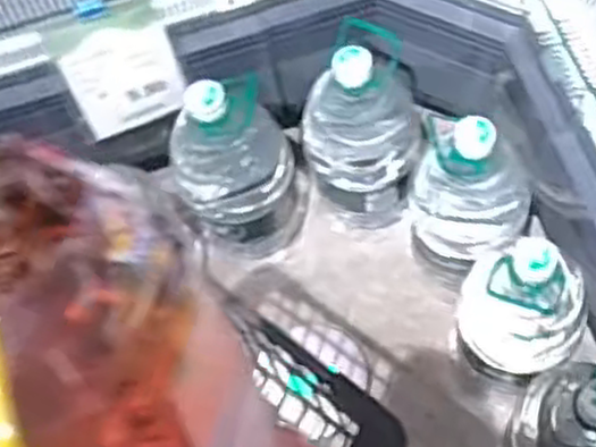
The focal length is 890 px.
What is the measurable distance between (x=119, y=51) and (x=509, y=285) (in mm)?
573

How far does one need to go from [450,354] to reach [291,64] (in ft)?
1.56

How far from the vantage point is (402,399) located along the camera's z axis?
1.29m

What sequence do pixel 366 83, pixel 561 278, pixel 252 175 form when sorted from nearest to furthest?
pixel 561 278
pixel 366 83
pixel 252 175

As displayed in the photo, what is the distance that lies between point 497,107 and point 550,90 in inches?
9.07

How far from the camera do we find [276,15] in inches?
47.01

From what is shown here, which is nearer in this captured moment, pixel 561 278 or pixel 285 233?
pixel 561 278

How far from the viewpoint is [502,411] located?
123.2 cm

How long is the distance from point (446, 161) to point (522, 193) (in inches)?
6.30

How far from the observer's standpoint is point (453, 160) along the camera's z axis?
1064 millimetres

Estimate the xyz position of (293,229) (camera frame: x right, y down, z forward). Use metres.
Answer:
(-0.006, 0.010, 1.369)

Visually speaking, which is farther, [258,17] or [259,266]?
[259,266]

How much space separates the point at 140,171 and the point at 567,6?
2.102 feet

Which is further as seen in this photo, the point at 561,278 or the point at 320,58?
the point at 320,58

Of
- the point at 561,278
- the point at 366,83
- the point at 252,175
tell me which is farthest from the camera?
the point at 252,175

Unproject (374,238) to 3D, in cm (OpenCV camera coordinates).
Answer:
(12.0, 2.4, 138.8)

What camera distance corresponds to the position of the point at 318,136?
121.6 cm

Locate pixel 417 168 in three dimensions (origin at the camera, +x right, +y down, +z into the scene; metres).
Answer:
(0.167, -0.077, 1.231)

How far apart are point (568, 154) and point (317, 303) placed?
18.42 inches

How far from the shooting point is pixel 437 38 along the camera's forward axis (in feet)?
4.21

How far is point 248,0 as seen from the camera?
3.977 feet

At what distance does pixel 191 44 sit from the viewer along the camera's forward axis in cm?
117.8

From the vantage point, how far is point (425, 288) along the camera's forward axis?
4.386 feet
